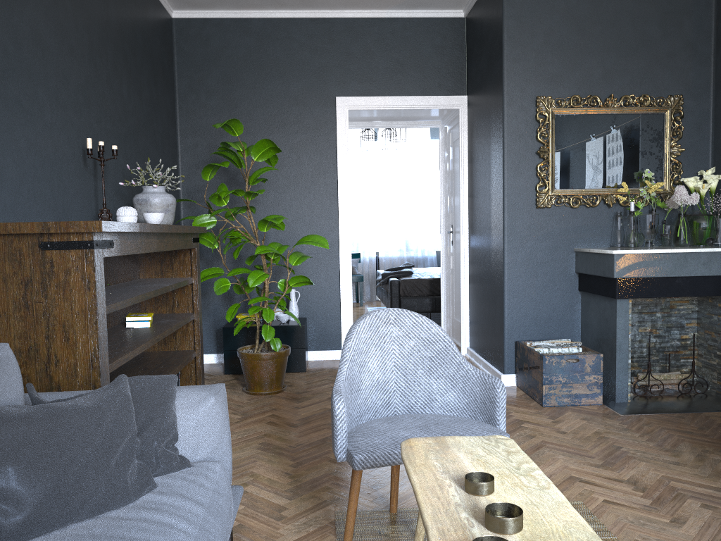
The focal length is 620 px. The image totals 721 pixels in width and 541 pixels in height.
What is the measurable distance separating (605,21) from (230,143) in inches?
108

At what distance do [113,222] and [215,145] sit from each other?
3216 mm

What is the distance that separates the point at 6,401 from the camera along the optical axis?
66.5 inches

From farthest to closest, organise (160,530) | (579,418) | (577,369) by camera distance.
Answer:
(577,369) > (579,418) > (160,530)

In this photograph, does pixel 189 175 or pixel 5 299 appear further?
pixel 189 175

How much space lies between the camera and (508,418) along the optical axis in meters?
3.69

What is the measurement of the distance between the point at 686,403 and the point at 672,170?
1.63 m

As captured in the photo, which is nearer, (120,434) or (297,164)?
(120,434)

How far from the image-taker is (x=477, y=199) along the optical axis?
515 cm

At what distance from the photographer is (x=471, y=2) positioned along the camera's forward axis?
5.10 m

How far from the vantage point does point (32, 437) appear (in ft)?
4.78

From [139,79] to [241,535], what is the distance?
3227mm

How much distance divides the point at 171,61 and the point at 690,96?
13.2 feet

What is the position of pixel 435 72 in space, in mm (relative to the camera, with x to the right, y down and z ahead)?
(650, -1803, 5408)

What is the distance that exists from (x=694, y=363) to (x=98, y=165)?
390 cm

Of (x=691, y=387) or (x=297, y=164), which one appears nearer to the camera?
(x=691, y=387)

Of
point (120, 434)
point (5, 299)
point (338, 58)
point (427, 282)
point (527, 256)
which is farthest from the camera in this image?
point (427, 282)

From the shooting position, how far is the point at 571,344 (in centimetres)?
413

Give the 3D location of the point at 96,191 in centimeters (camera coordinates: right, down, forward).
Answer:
(-145, -48, 342)

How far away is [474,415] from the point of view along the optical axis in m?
2.34

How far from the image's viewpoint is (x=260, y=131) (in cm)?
537

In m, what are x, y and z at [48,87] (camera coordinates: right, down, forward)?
(-1.43, -0.88, 2.86)

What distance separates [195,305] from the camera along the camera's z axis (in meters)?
4.00
